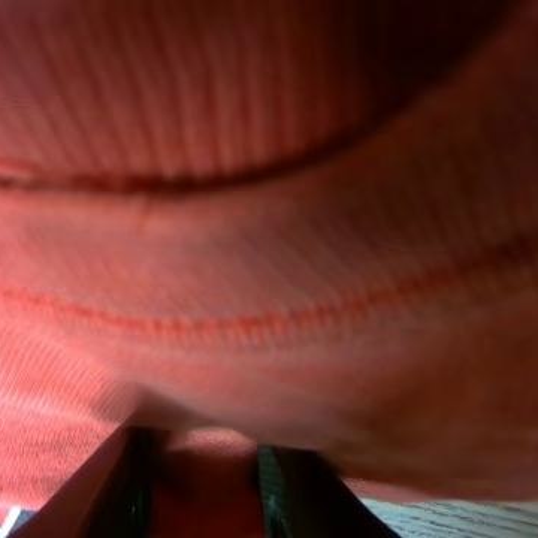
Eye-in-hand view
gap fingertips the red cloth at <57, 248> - 4.9 cm
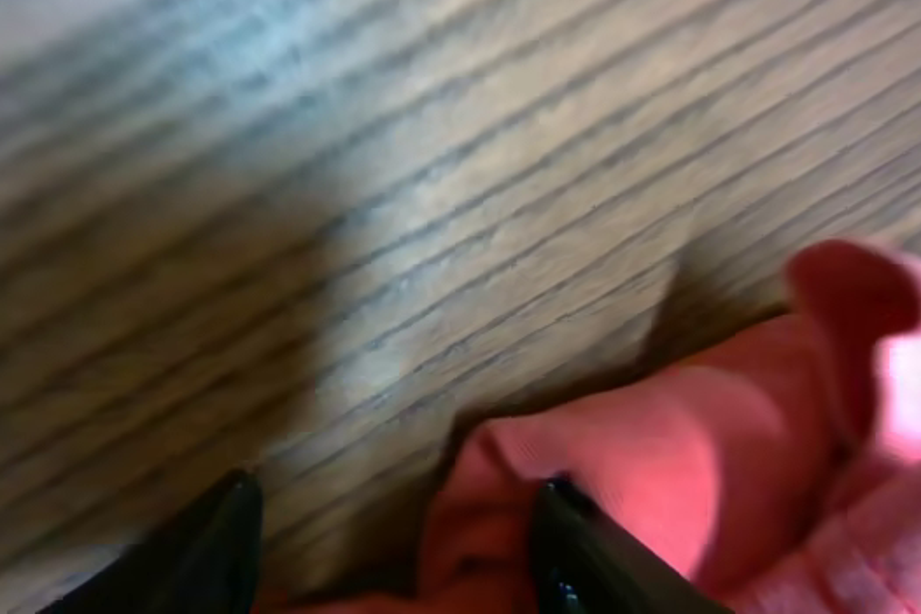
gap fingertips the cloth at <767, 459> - 6.9 cm
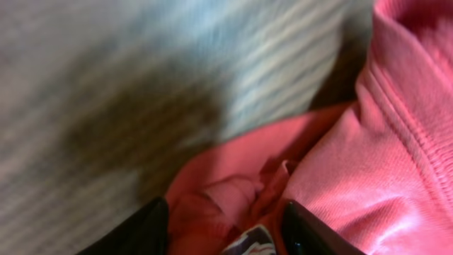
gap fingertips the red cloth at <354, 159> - 6.0 cm
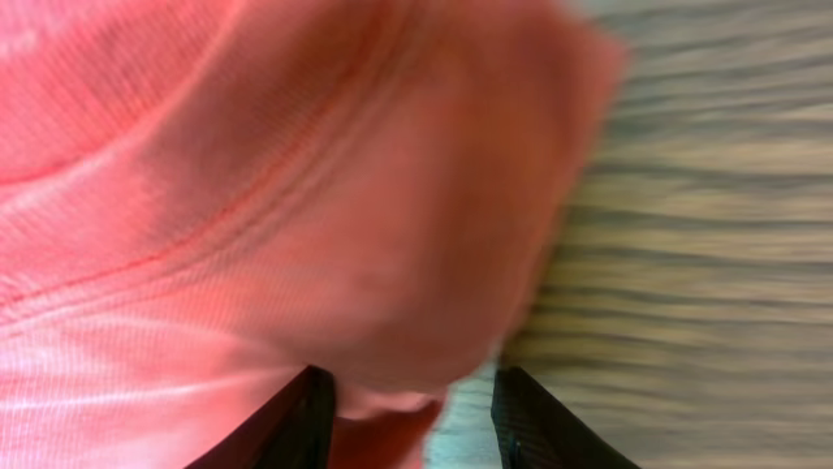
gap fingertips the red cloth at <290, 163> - 5.6 cm
